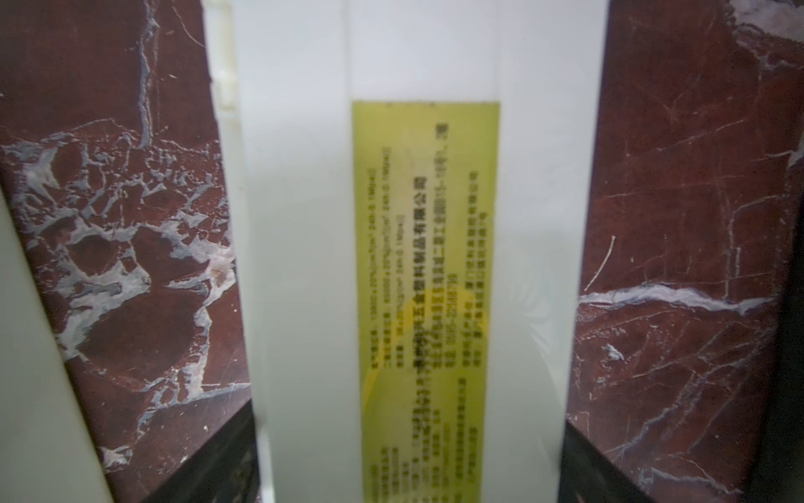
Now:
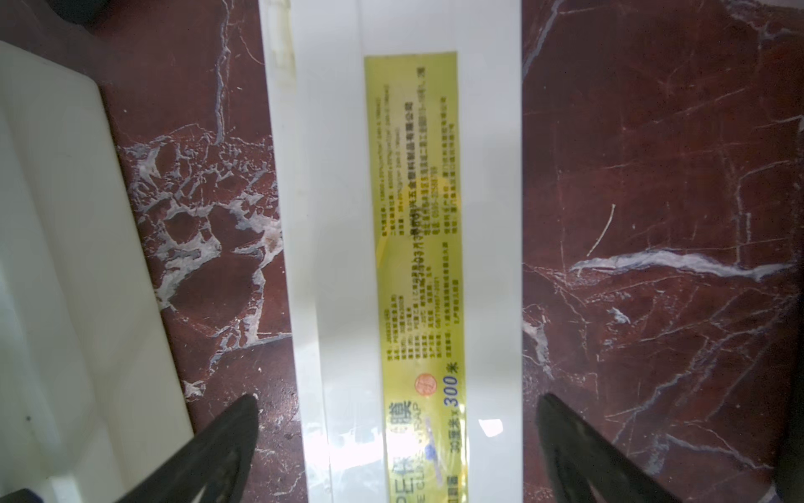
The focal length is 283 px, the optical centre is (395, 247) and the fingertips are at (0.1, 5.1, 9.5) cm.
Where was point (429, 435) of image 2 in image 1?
out of view
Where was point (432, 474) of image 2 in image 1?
out of view
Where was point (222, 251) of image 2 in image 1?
[151, 286]
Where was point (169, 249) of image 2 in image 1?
[75, 282]
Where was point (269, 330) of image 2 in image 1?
[218, 380]
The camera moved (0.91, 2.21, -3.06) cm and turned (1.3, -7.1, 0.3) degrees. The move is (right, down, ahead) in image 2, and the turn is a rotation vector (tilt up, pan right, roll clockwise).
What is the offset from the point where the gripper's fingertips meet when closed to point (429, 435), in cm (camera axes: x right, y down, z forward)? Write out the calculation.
Match in image 1: out of view, so can't triangulate
Depth by eye ≈ 10.6 cm
Right of the camera ≈ 1.3 cm
Down from the camera ≈ 6.6 cm
From the fingertips = (right, down, depth) − fingertips = (1.3, 6.6, 10.6) − (0.1, 5.1, 9.5) = (1.2, 1.5, 1.1) cm
Between the fingers? no
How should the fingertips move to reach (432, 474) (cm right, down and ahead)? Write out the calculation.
Match in image 1: out of view, so can't triangulate
Depth by eye ≈ 10.8 cm
Right of the camera ≈ 1.4 cm
Down from the camera ≈ 8.1 cm
From the fingertips = (right, down, depth) − fingertips = (1.4, 8.1, 10.8) − (0.1, 5.1, 9.5) = (1.3, 3.0, 1.3) cm
Between the fingers? no
